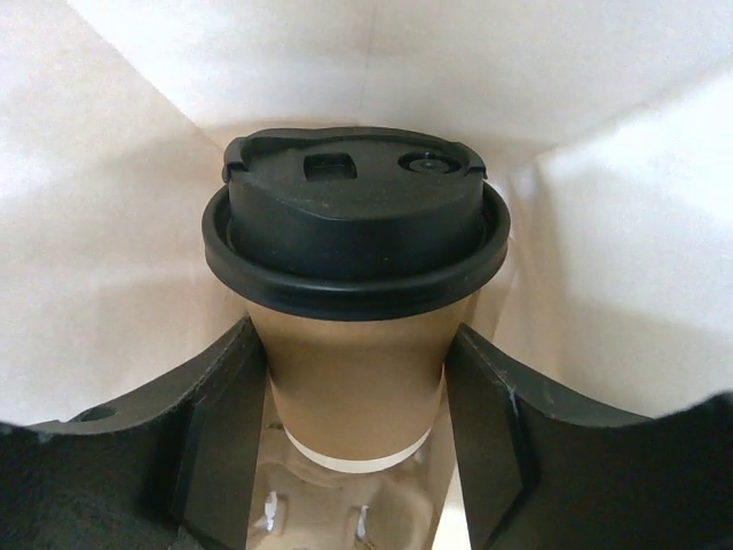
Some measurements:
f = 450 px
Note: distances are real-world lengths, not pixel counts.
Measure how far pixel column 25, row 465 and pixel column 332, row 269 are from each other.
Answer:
6.7 centimetres or so.
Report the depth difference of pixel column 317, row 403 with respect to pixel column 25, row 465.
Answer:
7.9 centimetres more distance.
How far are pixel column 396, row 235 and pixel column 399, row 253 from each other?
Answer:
0.4 centimetres or so.
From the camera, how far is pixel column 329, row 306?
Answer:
About 9.5 centimetres from the camera.
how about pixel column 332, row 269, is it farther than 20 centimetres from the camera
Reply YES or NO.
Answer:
NO
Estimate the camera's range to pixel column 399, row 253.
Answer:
Approximately 9.4 centimetres.
